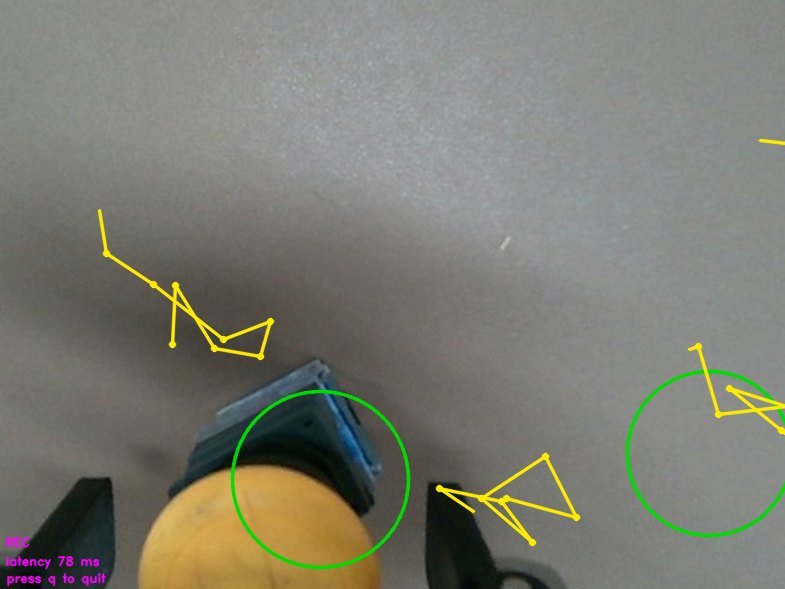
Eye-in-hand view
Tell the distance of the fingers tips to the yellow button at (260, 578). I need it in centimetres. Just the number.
5.6
